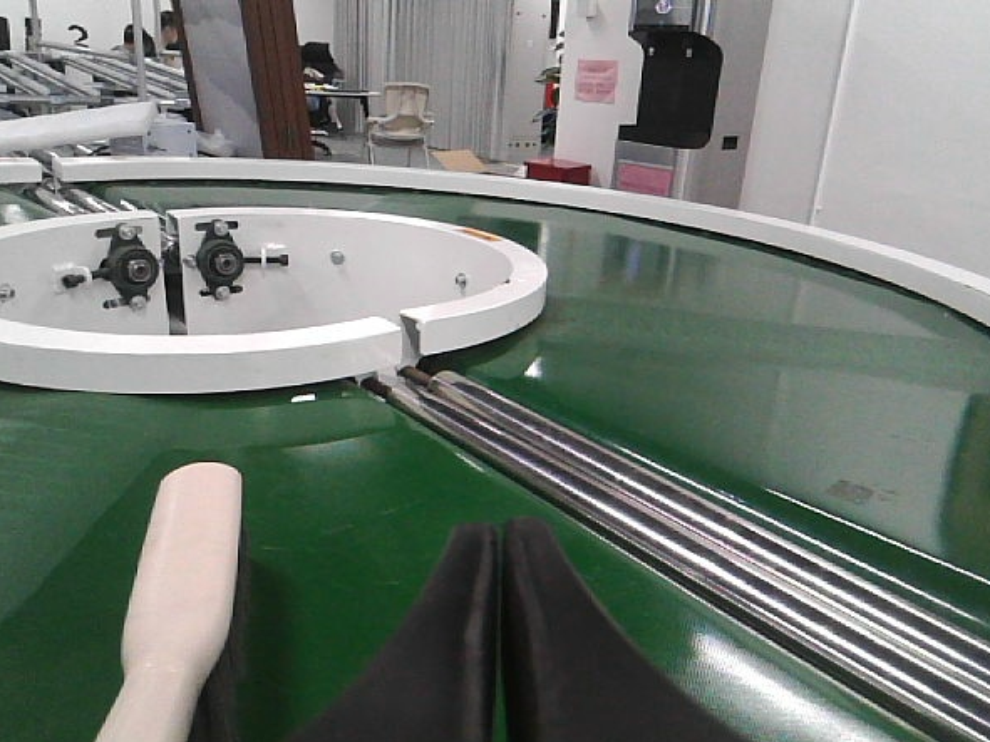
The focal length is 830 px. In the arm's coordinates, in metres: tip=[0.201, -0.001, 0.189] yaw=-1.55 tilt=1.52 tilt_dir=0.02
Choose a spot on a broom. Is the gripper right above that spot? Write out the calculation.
Broom: pixel (166, 622)
Going straight down, the gripper lands: below the picture
Error right in the picture ≈ -0.101 m
Error up in the picture ≈ 0.135 m
Picture right, in the arm's axes = (cos(yaw), sin(yaw)) = (cos(-1.55), sin(-1.55)) = (0.021, -1.000)
Picture up, in the arm's axes = (-sin(yaw), cos(yaw)) = (1.000, 0.021)
Move = error right × picture right + error up × picture up = -0.101 × (0.021, -1.000) + 0.135 × (1.000, 0.021) = (0.133, 0.104) m
Goal = tip + move = (0.201, -0.001) + (0.133, 0.104) = (0.334, 0.103) m
Length of the move = √(0.133² + 0.104²) = 0.169 m
Lined up (within 0.02 m)? 0.169 ≥ 0.02, so no
